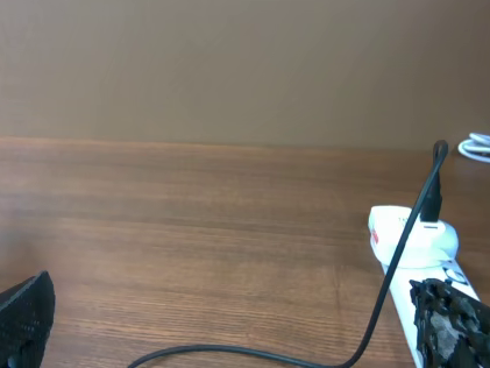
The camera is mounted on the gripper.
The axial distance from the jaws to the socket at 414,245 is 198 millimeters.
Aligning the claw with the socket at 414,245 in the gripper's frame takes 156 millimeters right and 136 millimeters down.
